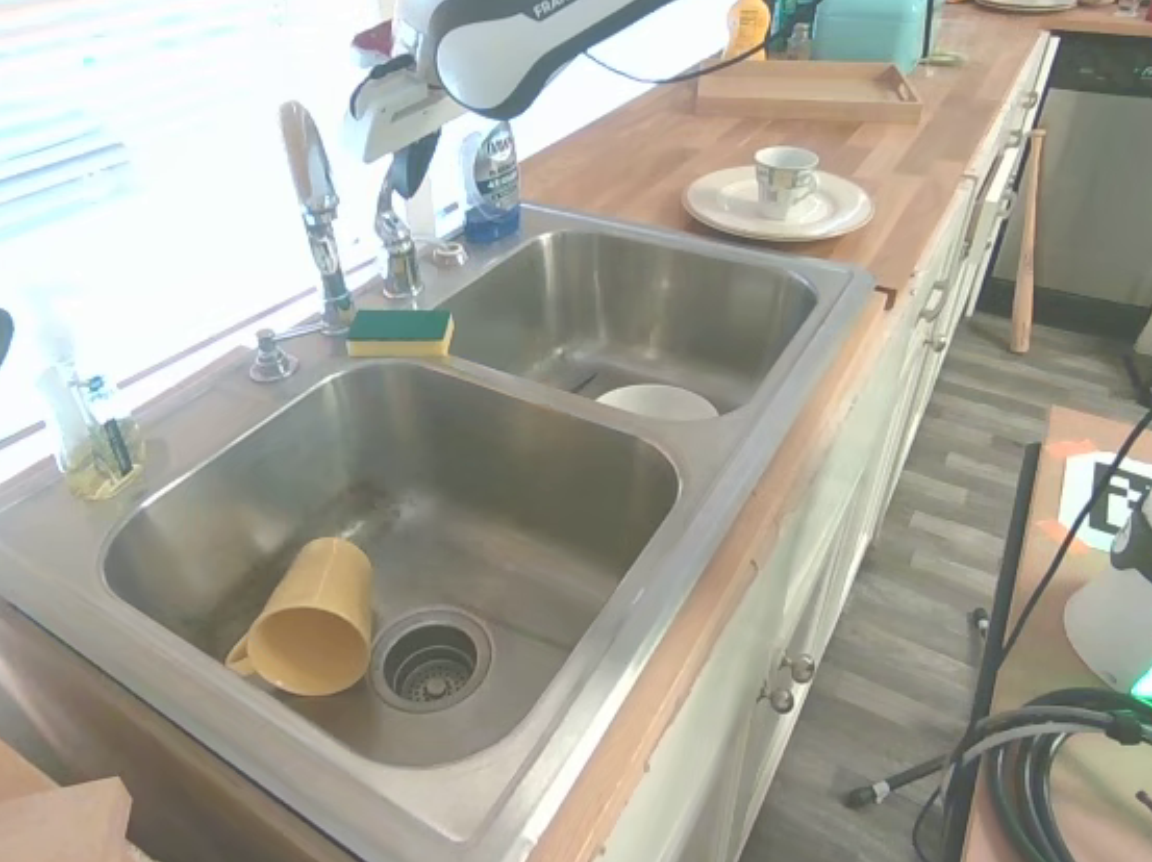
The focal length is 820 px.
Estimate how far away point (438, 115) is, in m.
0.82
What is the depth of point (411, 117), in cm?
78.0
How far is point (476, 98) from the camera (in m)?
0.63
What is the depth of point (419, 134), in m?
0.81
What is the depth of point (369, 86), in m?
0.72
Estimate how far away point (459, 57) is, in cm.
61.1
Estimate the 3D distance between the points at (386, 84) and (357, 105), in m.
0.03
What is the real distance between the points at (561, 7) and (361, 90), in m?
0.23
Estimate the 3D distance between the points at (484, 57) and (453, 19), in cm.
3.7
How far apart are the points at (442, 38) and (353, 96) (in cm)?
13.8
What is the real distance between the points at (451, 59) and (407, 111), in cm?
16.7
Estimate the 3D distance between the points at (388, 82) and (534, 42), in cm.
19.9
